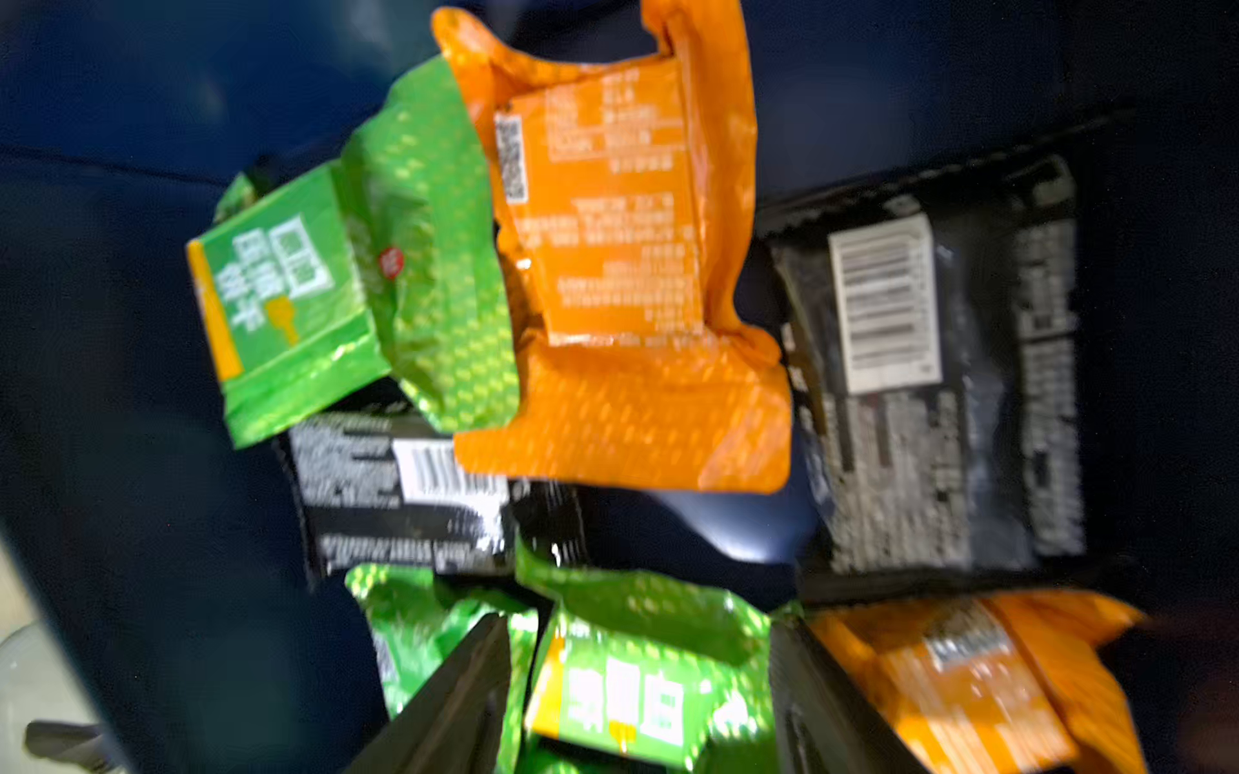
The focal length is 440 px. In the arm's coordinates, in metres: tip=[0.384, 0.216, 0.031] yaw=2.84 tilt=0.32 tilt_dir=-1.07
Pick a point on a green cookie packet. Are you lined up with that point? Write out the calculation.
Green cookie packet: pixel (651, 686)
Going straight down, the gripper lands at: (631, 631)
Offset right in the image ≈ 0.005 m
Offset up in the image ≈ -0.012 m
Image right, in the arm's axes = (cos(yaw), sin(yaw)) = (cos(2.84), sin(2.84)) = (-0.955, 0.297)
Image up, in the arm's axes = (-sin(yaw), cos(yaw)) = (-0.297, -0.955)
Move = offset right × image right + offset up × image up = 0.005 × (-0.955, 0.297) + (-0.012) × (-0.297, -0.955) = (-0.001, 0.013) m
Target = tip + move = (0.384, 0.216) + (-0.001, 0.013) = (0.383, 0.229) m
Length of the move = √((-0.001)² + 0.013²) = 0.013 m
Lined up (within 0.02 m)? 0.013 < 0.02, so yes
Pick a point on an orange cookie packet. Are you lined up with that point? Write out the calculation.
Orange cookie packet: pixel (621, 149)
Going straight down, the gripper lands at: (631, 631)
Offset right in the image ≈ -0.004 m
Offset up in the image ≈ 0.092 m
Image right, in the arm's axes = (cos(yaw), sin(yaw)) = (cos(2.84), sin(2.84)) = (-0.955, 0.297)
Image up, in the arm's axes = (-sin(yaw), cos(yaw)) = (-0.297, -0.955)
Move = offset right × image right + offset up × image up = -0.004 × (-0.955, 0.297) + 0.092 × (-0.297, -0.955) = (-0.024, -0.089) m
Target = tip + move = (0.384, 0.216) + (-0.024, -0.089) = (0.360, 0.127) m
Length of the move = √((-0.024)² + (-0.089)²) = 0.092 m
Lined up (within 0.02 m)? 0.092 ≥ 0.02, so no
